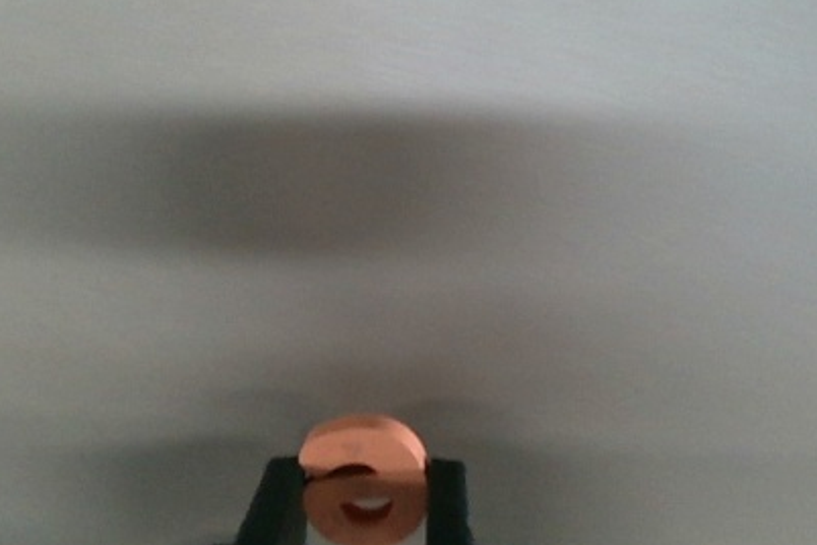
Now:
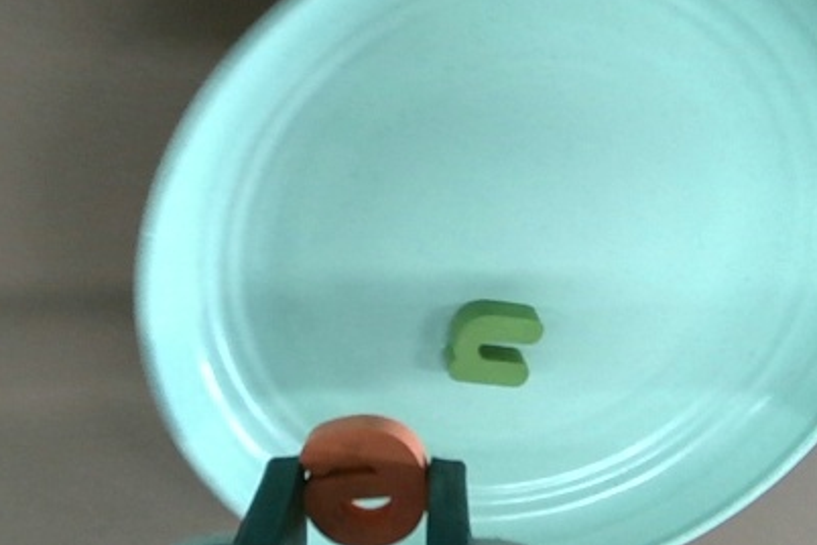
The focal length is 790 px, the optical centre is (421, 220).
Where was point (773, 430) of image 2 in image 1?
out of view
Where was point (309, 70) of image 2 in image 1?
out of view
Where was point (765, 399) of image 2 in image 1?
out of view
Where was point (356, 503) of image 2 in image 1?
moved
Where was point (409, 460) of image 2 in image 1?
moved
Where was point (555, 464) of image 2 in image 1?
out of view
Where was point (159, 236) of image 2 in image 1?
out of view
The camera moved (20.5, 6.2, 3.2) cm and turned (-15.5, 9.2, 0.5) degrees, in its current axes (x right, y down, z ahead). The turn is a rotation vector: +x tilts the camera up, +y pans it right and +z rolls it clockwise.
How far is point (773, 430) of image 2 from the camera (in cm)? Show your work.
Same point in image 1: out of view, so can't triangulate
Depth by eye ≈ 23.5 cm
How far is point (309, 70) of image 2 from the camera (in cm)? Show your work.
Same point in image 1: out of view, so can't triangulate
Depth by eye ≈ 18.2 cm
